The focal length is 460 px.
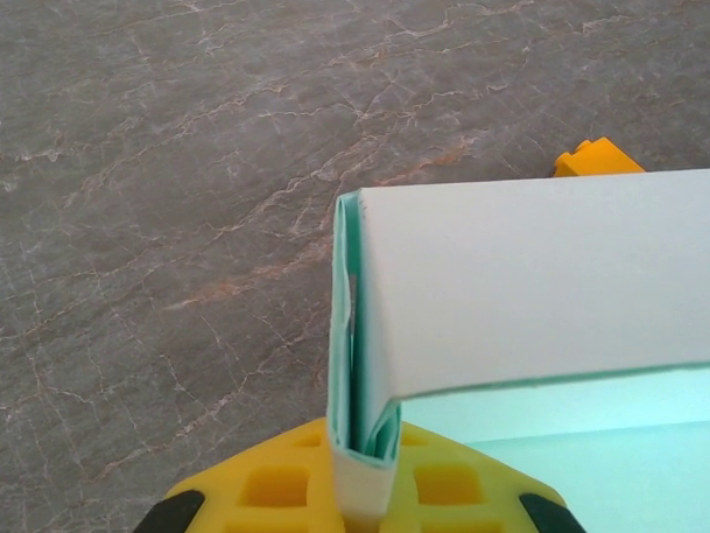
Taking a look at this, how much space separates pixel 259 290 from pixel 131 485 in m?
0.091

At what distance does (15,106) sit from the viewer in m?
0.255

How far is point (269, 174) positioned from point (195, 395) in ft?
0.382

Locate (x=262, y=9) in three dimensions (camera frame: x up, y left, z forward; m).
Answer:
(0.170, 0.061, 0.304)

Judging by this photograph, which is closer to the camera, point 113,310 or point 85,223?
point 113,310

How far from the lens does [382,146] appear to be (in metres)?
0.252

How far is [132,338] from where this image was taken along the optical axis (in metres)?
0.196

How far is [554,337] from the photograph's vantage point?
47 millimetres

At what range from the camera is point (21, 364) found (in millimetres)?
189

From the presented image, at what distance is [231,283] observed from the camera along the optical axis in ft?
0.688

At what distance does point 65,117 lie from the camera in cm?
25.3

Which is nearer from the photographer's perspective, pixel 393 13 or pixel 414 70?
pixel 414 70

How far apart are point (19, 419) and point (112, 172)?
124 millimetres

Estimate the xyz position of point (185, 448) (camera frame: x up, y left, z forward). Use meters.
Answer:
(-0.071, 0.066, 0.176)

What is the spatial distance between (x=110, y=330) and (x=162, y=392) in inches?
1.50

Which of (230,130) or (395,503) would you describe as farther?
(230,130)

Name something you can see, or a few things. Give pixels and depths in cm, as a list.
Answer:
- paper box (535, 285): 5.1 cm

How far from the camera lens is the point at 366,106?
0.870ft
